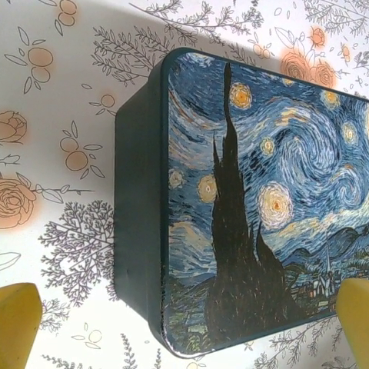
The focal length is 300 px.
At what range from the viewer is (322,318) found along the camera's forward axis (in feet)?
0.519

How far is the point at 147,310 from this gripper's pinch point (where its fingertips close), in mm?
43

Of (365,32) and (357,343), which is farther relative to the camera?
(365,32)

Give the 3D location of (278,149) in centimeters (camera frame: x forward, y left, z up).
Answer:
(14.9, -4.6, 1.7)

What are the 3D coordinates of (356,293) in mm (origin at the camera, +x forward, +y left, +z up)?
(85, -49, -31)

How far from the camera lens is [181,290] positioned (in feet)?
0.388

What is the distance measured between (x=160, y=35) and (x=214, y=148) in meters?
0.120

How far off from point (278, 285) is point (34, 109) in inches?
6.20

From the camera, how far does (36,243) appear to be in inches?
6.31

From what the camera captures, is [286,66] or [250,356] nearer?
[250,356]

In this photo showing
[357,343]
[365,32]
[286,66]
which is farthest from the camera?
[365,32]

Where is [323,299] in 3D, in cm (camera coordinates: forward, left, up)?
(15.9, -7.5, -6.2)

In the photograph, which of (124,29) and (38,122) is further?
(124,29)

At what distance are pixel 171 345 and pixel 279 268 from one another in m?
0.063

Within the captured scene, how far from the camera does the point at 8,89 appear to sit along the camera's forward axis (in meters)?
0.158

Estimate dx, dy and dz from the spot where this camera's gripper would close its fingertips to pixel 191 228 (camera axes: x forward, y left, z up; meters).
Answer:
(0.028, -0.001, 0.017)

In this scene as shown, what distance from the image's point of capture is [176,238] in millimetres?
119

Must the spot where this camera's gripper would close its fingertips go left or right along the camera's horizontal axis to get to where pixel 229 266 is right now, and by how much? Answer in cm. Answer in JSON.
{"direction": "right", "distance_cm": 1.8}

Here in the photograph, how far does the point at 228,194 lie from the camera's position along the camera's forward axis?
0.132 metres

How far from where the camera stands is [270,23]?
0.261m

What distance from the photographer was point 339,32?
0.311 metres

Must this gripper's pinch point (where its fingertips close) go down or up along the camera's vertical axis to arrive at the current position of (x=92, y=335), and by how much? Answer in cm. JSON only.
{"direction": "down", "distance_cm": 5.3}

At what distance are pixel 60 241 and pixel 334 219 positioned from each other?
154mm

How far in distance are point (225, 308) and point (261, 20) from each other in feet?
0.781

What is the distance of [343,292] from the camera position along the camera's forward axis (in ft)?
0.300

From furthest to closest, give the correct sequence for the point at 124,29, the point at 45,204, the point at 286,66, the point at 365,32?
the point at 365,32 → the point at 286,66 → the point at 124,29 → the point at 45,204

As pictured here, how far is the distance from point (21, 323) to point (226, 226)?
3.26 inches
